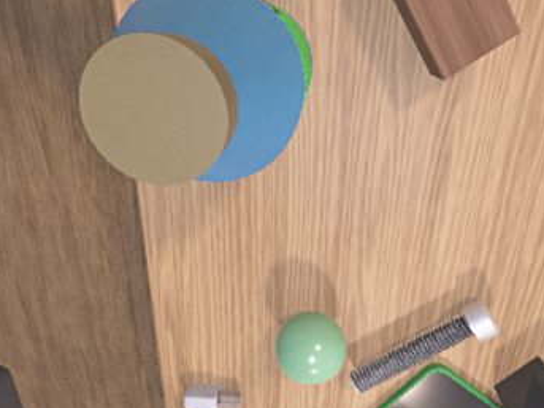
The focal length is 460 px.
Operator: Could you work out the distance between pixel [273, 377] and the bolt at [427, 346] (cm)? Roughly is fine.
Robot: 11 cm
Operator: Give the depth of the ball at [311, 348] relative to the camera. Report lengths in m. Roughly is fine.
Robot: 0.24 m
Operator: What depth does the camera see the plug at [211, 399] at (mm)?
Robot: 296 mm
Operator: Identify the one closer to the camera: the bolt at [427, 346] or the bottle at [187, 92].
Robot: the bottle
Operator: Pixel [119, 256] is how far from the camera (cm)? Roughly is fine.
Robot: 99 cm
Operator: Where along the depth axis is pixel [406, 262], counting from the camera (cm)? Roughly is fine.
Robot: 26 cm
